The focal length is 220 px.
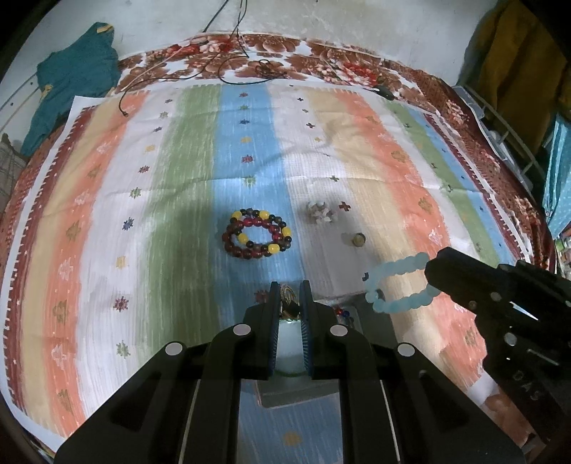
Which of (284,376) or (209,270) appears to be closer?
(284,376)

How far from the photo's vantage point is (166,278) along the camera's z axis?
0.236 metres

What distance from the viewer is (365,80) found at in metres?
0.639

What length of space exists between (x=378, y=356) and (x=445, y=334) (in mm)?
305

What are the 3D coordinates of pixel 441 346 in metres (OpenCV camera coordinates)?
(0.233, 0.170, 0.244)

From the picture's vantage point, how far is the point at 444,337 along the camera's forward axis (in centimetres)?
25.3

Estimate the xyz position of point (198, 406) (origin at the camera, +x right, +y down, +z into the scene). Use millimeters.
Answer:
(-24, 45, 42)

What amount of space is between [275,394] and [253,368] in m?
0.185

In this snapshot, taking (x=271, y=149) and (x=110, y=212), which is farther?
(x=271, y=149)

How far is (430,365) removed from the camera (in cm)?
5.4

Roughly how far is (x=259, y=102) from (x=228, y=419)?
0.553 metres

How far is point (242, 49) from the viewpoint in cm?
59.1

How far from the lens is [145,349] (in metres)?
0.189

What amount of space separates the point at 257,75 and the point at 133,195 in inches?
20.28

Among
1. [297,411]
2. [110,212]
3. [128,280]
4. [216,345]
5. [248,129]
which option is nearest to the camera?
[216,345]

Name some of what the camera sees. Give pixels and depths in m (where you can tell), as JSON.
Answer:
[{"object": "grey metal box", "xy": [371, 332], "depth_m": 0.226}, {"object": "teal garment", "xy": [71, 75]}, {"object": "small gold-and-dark trinket", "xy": [288, 303], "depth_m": 0.127}, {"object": "striped cloth", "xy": [178, 178], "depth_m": 0.313}, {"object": "wire rack", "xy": [507, 132]}, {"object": "floral bedsheet", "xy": [321, 68], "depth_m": 0.609}]

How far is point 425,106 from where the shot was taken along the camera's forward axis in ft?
2.241

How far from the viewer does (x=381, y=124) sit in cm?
50.5
